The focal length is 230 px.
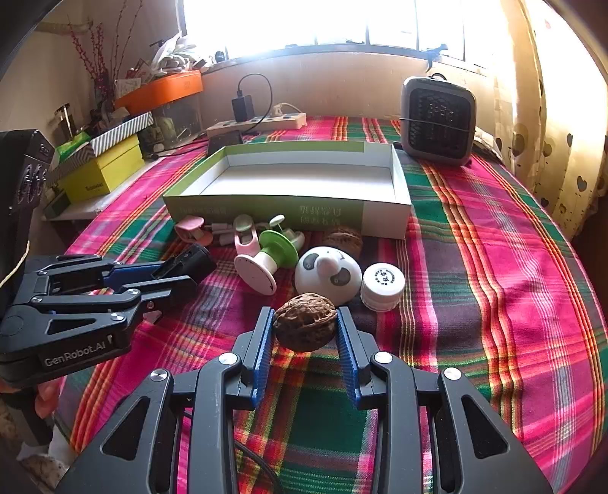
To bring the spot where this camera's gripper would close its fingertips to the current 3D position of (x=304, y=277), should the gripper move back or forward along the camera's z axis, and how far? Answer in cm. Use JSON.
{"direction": "forward", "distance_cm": 1.9}

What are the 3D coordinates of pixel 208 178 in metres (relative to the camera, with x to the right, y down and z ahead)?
(-0.127, -0.102, 0.283)

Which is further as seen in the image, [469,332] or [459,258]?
[459,258]

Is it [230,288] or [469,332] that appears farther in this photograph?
[230,288]

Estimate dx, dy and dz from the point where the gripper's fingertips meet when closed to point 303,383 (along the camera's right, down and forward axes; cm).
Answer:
(-0.1, 3.2, -1.7)

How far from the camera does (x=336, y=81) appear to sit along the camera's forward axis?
1.642 feet

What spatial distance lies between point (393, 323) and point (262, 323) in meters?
0.079

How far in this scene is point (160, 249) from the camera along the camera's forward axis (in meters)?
0.208

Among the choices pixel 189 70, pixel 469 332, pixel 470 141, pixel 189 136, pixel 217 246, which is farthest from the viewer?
pixel 189 136

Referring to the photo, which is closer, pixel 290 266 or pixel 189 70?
pixel 290 266

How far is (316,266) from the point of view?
0.484 feet

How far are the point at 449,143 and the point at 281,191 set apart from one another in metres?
0.252

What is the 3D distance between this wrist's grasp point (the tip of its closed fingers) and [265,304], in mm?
35

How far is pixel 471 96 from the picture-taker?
0.204m

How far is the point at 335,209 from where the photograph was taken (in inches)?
7.06

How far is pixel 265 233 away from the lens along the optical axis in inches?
6.23

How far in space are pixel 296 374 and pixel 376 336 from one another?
5.1 centimetres

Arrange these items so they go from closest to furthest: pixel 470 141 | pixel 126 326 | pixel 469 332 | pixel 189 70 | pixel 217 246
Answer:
1. pixel 126 326
2. pixel 469 332
3. pixel 217 246
4. pixel 470 141
5. pixel 189 70

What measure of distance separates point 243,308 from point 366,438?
0.364 feet

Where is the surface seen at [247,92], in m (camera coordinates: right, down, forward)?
(-0.164, -0.487, 0.562)

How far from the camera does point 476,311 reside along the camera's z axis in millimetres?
122

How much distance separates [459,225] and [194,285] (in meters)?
0.236

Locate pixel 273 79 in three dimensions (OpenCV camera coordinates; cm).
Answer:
(-8.5, -50.2, 52.6)

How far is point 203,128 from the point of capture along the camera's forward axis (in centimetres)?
64.4

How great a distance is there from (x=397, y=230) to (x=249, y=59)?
67.3 centimetres

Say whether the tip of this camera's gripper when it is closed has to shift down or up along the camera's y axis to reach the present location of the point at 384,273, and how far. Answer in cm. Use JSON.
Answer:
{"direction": "up", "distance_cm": 2.5}

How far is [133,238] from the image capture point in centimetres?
23.0
